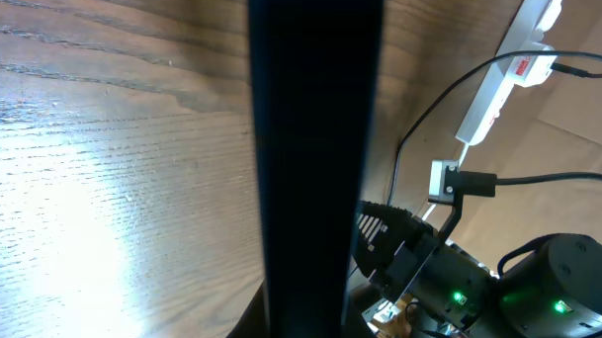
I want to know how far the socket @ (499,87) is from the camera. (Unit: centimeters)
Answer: 41.6cm.
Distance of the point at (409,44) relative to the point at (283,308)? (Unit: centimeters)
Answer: 28.2cm.
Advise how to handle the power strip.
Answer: Keep it dry and avoid tugging its cables.
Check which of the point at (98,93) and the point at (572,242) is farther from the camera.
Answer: The point at (572,242).
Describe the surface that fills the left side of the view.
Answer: It is a brown wooden surface with visible grain.
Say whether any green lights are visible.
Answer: Yes, green lights are visible at the lower right.
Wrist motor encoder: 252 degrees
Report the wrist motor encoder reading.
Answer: The wrist motor encoder reads 252 degrees.
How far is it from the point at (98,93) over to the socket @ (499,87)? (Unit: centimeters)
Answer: 45.0cm.
